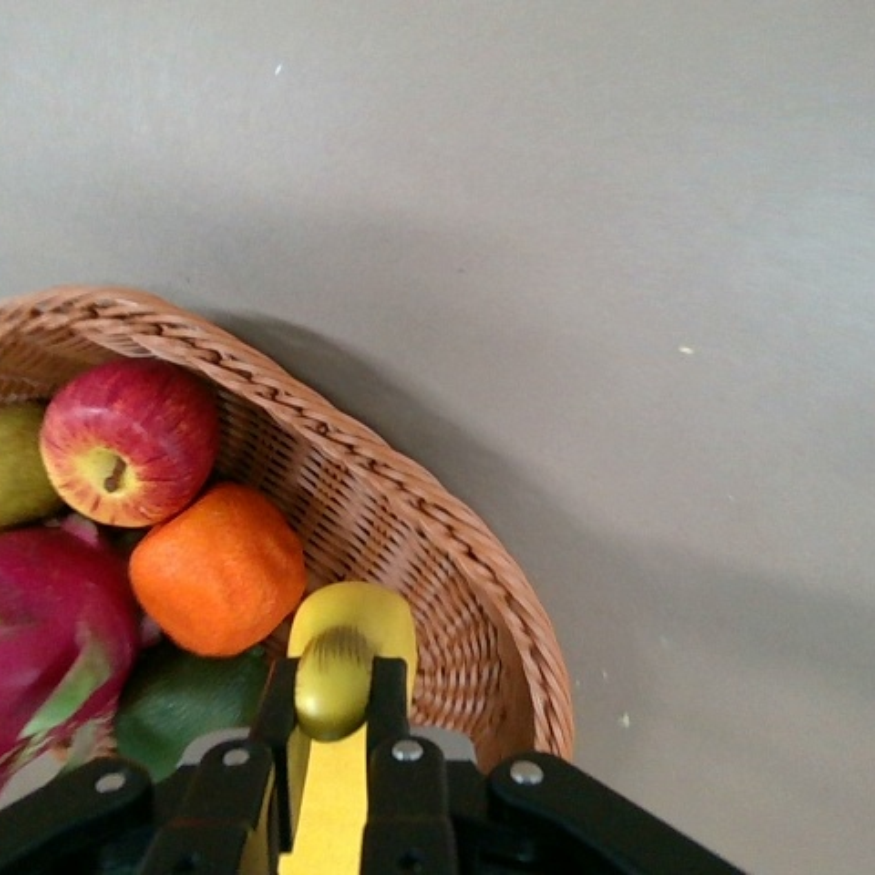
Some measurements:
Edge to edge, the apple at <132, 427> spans 7.2 centimeters.
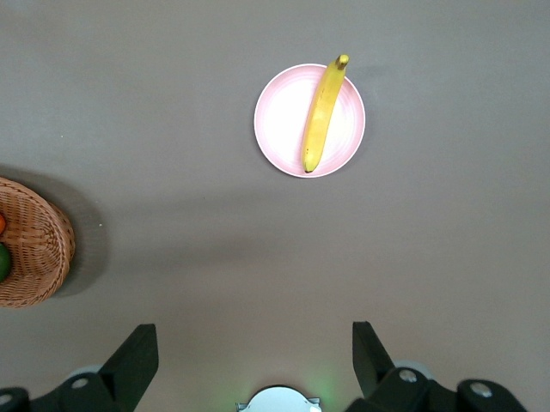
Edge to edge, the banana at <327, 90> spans 3.8 centimeters.
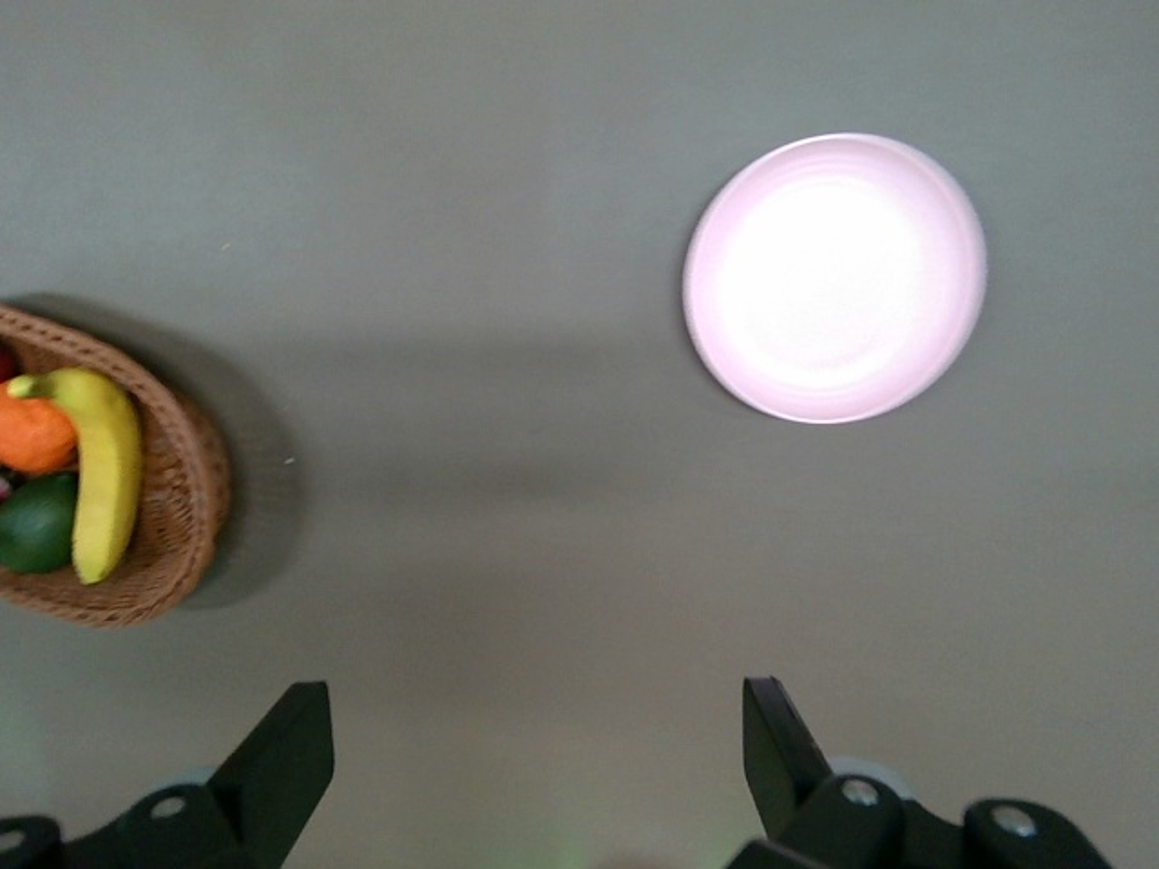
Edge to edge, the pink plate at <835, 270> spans 20.1 centimeters.
